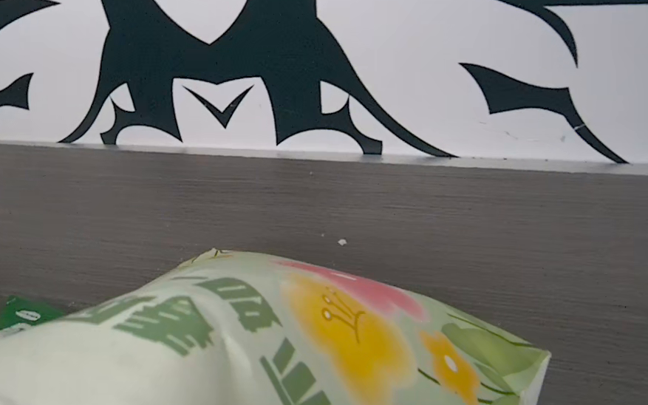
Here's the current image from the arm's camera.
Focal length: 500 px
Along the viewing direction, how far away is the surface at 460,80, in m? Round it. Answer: The camera is 0.52 m from the surface at 460,80.
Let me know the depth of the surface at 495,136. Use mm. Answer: Roughly 550 mm from the viewpoint.
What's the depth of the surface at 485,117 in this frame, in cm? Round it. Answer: Depth: 54 cm.
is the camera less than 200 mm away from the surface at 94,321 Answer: yep
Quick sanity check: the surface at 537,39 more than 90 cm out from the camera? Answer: nope
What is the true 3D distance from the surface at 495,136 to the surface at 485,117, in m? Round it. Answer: Approximately 0.02 m.
